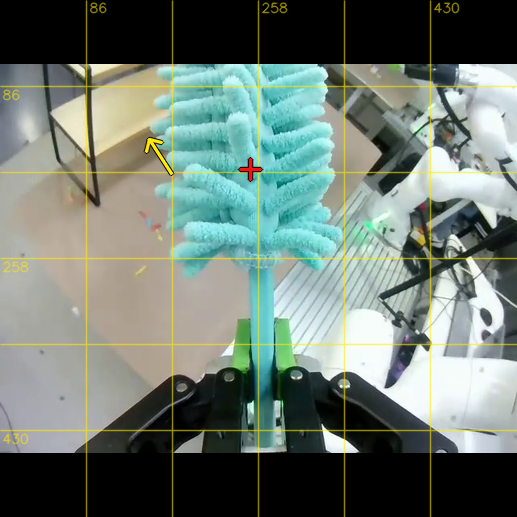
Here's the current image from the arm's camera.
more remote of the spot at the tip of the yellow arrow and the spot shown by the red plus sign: spot at the tip of the yellow arrow
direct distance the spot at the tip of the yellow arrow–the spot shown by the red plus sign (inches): 29.5
